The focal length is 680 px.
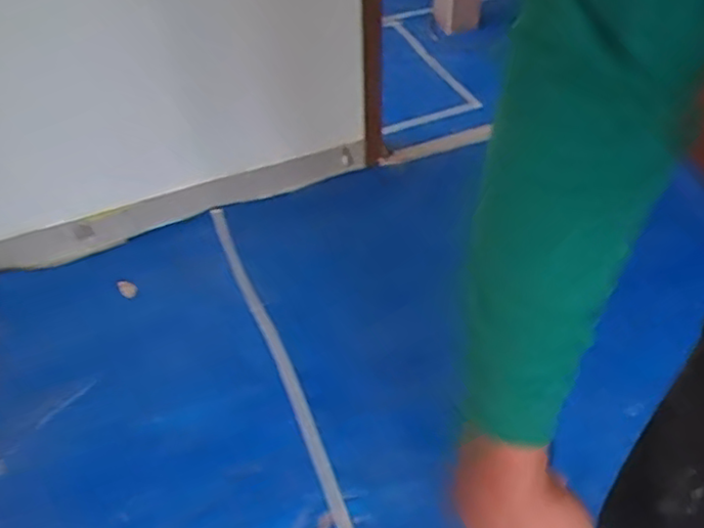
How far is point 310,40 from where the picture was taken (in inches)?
52.12

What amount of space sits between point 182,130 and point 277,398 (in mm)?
566

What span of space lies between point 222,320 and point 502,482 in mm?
1073

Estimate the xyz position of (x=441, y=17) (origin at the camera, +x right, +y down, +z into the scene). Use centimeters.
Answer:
(27.1, -74.6, 208.3)

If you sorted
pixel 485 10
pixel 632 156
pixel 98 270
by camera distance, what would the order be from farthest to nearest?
pixel 485 10 > pixel 98 270 > pixel 632 156

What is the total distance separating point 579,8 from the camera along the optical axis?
0.971 feet

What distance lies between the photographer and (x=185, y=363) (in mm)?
1342

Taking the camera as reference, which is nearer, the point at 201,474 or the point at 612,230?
the point at 612,230

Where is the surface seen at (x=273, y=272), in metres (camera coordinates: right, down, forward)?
(-0.173, 0.019, 1.505)

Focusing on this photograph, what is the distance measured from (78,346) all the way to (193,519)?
46.9 cm

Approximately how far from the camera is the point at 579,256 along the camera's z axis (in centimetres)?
35.9

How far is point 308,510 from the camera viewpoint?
113.8cm

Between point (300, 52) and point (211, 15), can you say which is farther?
point (300, 52)

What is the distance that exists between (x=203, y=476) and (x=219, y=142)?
67.2cm

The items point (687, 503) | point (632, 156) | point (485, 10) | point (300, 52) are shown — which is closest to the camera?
point (632, 156)

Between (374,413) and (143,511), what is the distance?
43.4 cm

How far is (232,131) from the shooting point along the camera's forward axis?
4.665 ft

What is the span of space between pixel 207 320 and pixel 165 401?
205 mm

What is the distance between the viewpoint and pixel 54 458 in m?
1.179

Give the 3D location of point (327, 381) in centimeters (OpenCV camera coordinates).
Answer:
(-4.7, 22.7, 132.3)

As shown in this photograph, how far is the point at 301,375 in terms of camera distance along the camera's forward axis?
1.329m

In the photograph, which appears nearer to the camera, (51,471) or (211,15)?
(211,15)

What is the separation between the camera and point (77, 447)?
1196mm
